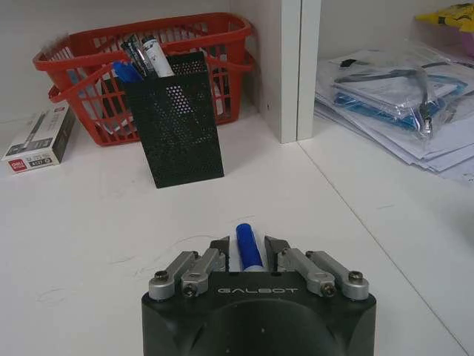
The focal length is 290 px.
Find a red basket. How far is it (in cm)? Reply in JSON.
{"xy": [81, 67], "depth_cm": 30.1}
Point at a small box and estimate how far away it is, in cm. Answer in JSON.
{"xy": [37, 137], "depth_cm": 37.0}
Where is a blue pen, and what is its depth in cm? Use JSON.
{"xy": [247, 245], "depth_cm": 21.2}
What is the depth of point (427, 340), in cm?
16.4
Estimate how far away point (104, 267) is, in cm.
22.6
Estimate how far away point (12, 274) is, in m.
0.229
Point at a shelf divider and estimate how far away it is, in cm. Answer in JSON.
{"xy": [292, 67], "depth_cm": 29.1}
